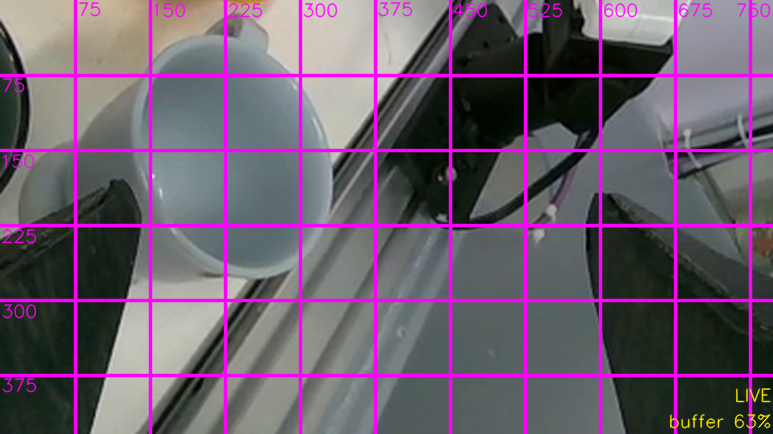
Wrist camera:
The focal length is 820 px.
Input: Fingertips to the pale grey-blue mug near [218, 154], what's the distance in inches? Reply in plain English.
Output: From the fingertips, the distance to the pale grey-blue mug near [218, 154] comes to 7.4 inches.
